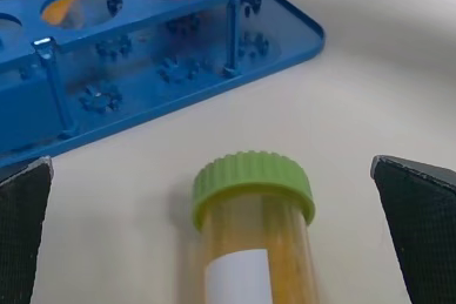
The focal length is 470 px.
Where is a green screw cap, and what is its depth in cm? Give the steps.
Pixel: (243, 170)
Endpoints: (193, 192), (309, 186)
Size in pixels = sqrt((309 - 193)**2 + (192 - 186)**2) = 116 px
True size ~ 3.3 cm
Depth = focal length * true size / size in pixels = 470 * 3.3 / 116 = 13.4 cm
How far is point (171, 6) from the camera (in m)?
0.160
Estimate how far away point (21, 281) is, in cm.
8.1
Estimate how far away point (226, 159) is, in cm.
13.2
